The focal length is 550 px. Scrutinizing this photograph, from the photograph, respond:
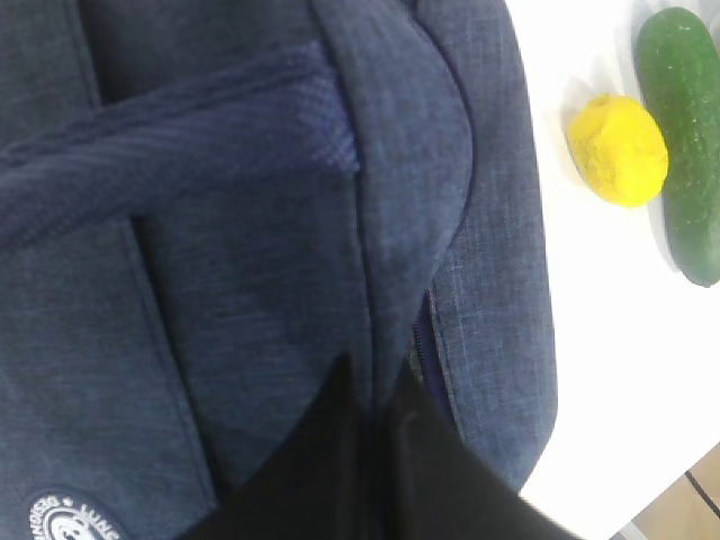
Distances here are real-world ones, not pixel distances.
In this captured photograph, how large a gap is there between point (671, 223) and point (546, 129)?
0.095 meters

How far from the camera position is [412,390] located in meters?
0.099

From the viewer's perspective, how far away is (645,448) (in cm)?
36.7

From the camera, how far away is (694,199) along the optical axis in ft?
1.030

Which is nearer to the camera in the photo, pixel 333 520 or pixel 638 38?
pixel 333 520

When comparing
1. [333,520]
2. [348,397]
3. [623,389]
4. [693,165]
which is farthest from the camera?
[623,389]

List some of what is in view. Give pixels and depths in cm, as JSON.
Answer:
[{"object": "lemon", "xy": [618, 150], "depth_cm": 30.2}]

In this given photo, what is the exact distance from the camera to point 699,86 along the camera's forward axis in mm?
304

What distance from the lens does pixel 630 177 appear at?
0.306 metres

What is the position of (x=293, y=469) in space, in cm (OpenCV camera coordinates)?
(-0.9, 3.0, 7.6)

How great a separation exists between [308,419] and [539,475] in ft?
0.990

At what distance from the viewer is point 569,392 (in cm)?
34.8

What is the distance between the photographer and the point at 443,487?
72 mm

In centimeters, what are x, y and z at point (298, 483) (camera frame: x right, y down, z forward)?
(-0.8, 3.0, 7.3)

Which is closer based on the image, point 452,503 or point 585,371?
point 452,503

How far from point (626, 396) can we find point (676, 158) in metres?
0.154

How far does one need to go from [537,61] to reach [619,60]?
0.189 ft

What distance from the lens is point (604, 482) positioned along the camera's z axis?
359mm
